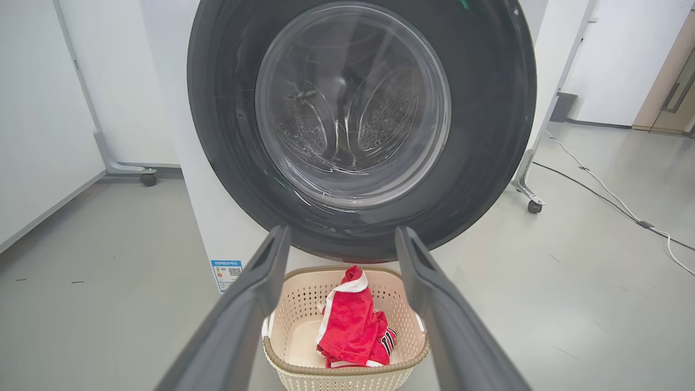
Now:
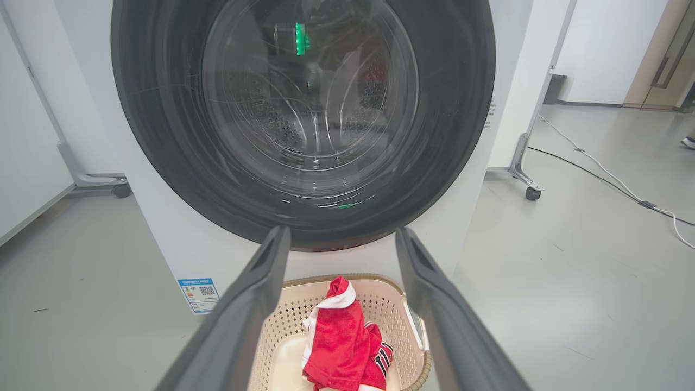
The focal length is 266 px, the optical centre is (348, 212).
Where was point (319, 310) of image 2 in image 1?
[335, 293]
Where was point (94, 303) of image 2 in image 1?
[127, 279]
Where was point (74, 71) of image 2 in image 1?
[116, 67]
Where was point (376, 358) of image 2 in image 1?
[382, 339]
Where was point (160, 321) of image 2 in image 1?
[188, 298]
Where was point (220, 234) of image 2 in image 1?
[252, 222]
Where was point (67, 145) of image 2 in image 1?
[102, 134]
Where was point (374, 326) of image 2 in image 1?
[381, 312]
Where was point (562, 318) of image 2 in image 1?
[552, 321]
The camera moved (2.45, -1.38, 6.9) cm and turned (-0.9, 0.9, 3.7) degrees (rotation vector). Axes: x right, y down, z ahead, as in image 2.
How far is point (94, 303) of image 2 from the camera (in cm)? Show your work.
In image 1: (127, 279)
Lens distortion: too large to triangulate
Depth ≈ 61.7 cm
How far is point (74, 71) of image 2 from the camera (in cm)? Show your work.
In image 1: (116, 67)
Lens distortion: too large to triangulate
Depth ≈ 80.7 cm
